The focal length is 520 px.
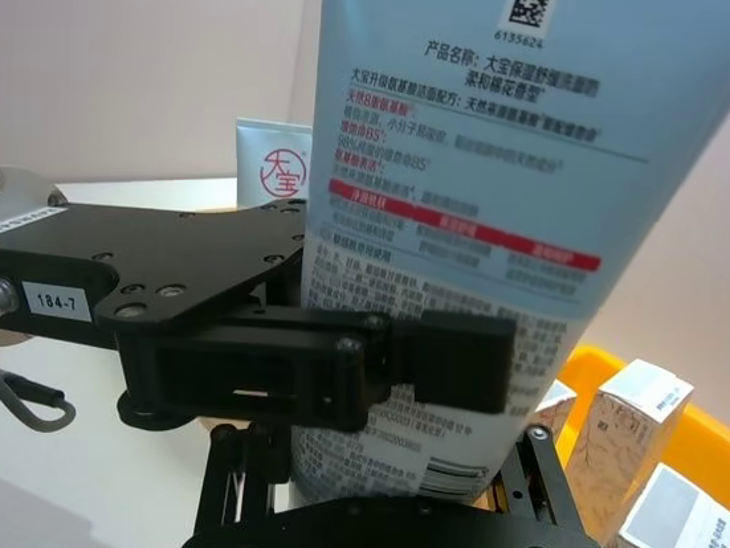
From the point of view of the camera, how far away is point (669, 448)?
36.0 cm

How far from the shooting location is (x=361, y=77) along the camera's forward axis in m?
0.083

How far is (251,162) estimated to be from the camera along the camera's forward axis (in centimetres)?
40.0

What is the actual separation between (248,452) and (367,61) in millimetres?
105

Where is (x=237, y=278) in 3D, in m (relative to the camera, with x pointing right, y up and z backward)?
(-0.030, -0.001, -0.121)

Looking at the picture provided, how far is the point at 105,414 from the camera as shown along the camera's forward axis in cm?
33.9

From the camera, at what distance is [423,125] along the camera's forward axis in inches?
3.26

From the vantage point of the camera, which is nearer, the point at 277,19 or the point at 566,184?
the point at 566,184

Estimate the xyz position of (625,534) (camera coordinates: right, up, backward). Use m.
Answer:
(0.101, -0.101, -0.201)

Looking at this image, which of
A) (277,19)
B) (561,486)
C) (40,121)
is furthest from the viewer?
(277,19)

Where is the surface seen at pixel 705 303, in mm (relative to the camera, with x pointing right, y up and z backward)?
(272, -24, -422)

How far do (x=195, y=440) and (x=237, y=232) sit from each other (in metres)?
0.241

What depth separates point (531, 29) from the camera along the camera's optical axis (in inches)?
2.86

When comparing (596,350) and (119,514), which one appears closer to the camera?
(119,514)

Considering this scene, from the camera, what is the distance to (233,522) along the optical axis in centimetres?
12.6

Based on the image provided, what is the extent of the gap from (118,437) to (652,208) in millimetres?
338

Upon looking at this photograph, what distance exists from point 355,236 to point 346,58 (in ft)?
0.099

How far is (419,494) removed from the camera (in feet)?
0.394

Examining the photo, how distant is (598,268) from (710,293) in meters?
0.409

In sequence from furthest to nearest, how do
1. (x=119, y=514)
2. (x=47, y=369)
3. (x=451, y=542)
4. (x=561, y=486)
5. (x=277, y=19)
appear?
(x=277, y=19) > (x=47, y=369) > (x=119, y=514) > (x=561, y=486) > (x=451, y=542)

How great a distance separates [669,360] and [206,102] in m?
0.638

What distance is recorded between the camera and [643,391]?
298 millimetres

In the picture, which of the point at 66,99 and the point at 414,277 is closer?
the point at 414,277
